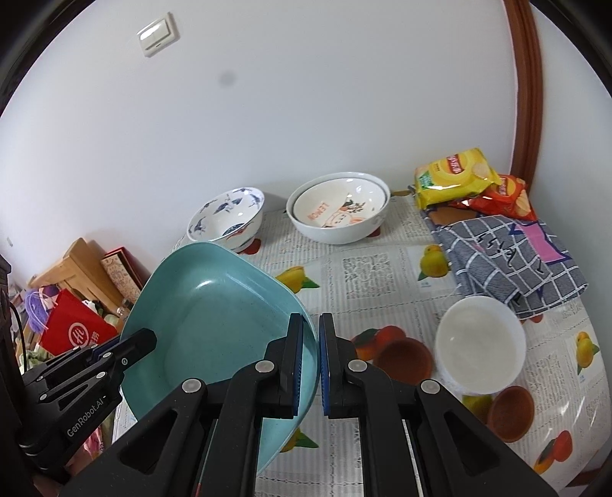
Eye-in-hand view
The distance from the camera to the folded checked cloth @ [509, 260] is 28.0 cm.
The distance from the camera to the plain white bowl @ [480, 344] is 23.8 cm.
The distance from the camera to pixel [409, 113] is 39.7 cm.
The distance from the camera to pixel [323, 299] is 35.8 cm.
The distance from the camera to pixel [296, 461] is 20.3 cm.
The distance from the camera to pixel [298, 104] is 39.8 cm.
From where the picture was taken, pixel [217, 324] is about 15.1 cm away.
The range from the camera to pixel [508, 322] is 20.6 cm.
